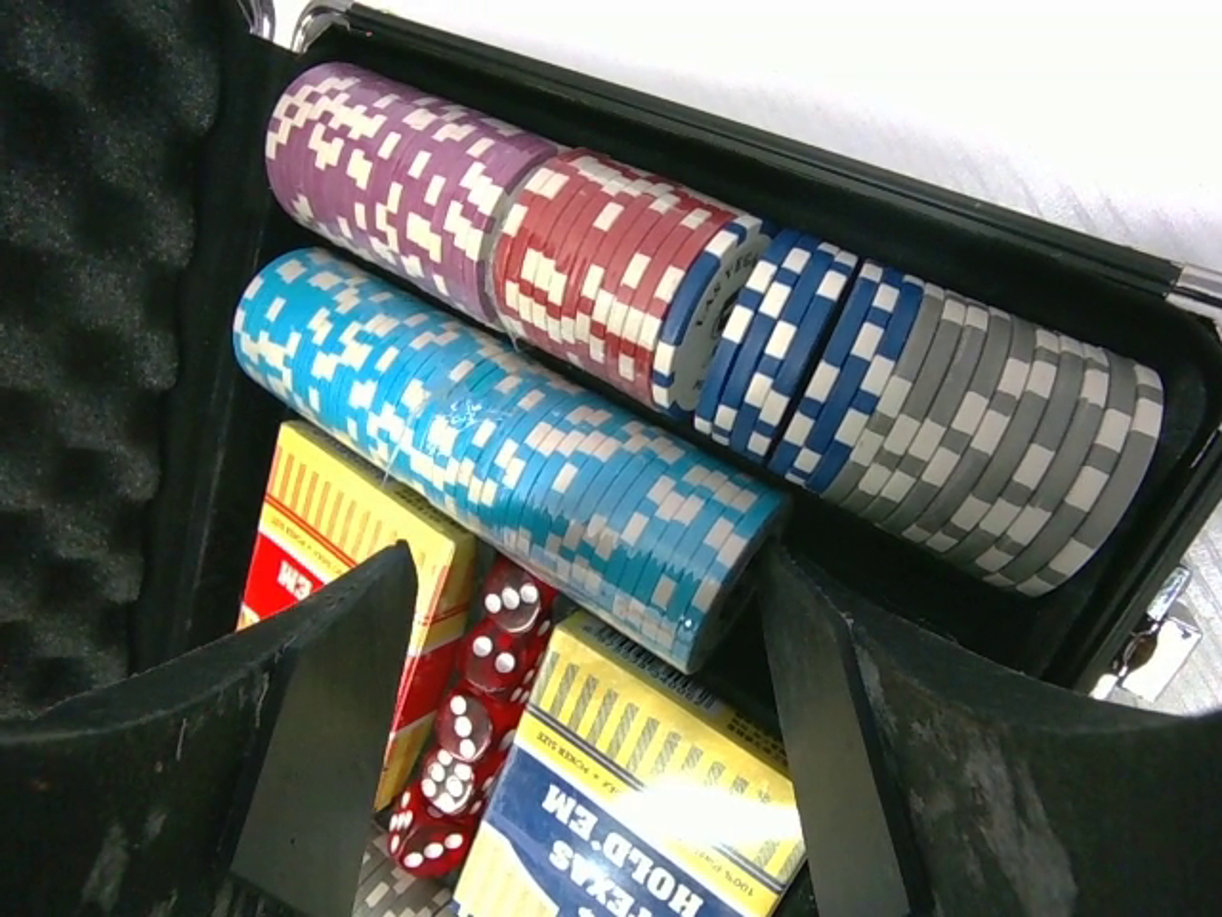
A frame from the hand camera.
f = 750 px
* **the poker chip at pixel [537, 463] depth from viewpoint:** 0.144 metres
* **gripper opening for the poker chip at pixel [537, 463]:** 0.036 metres
